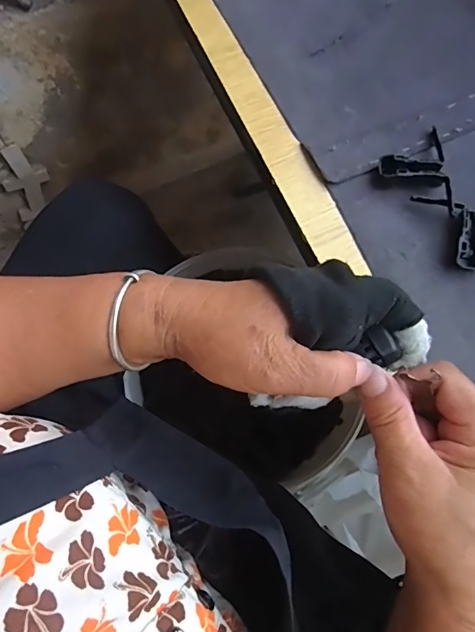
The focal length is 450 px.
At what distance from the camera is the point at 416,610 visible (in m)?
0.225

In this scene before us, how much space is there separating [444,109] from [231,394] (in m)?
0.351

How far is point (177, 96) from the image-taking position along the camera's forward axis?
696 millimetres

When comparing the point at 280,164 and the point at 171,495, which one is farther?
the point at 280,164

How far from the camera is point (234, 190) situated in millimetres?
930

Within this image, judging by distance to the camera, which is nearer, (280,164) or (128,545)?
(128,545)

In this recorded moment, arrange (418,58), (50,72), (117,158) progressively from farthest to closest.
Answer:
(117,158) > (50,72) > (418,58)

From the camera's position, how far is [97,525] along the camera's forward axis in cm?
21.5

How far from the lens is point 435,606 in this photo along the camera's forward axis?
21.3cm

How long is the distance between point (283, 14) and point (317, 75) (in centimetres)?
6.7

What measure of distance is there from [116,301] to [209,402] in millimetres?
329

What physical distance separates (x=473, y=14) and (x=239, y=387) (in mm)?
390

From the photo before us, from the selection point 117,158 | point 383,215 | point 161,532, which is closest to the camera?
point 161,532

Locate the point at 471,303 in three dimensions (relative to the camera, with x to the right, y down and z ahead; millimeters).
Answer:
(161, -8, 318)

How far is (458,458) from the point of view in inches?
8.36

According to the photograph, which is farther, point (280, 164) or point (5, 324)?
point (280, 164)

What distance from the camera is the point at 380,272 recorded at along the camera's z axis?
320 millimetres

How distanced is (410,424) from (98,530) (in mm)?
161

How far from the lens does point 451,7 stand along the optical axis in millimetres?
391

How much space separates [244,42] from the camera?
37.1 cm

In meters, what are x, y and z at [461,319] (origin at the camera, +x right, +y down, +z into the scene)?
(0.153, 0.003, 0.315)

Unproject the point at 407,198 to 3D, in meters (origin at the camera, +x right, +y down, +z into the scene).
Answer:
(0.124, -0.086, 0.338)

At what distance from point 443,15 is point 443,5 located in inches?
0.42
